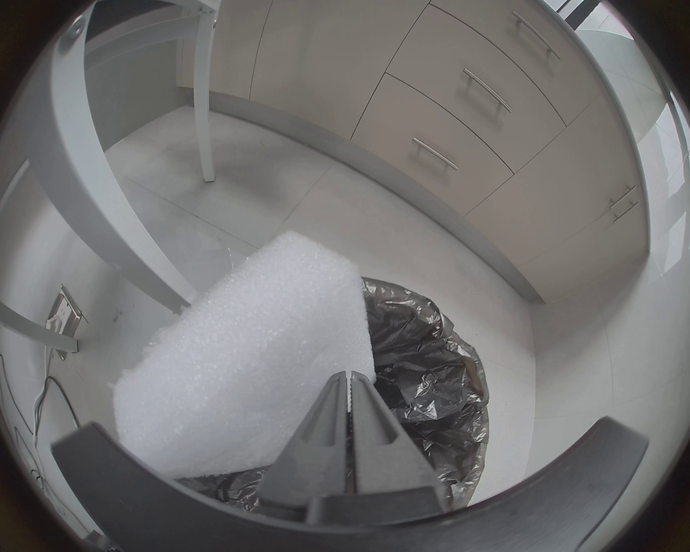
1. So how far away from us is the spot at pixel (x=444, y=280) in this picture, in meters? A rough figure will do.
0.55 m
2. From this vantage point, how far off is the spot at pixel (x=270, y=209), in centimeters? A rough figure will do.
41 cm
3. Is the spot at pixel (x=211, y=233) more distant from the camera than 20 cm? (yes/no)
yes
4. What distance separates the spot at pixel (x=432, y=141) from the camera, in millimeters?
415 mm
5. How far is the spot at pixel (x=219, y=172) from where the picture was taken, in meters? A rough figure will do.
0.40 m
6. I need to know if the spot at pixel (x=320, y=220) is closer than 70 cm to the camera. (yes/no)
yes
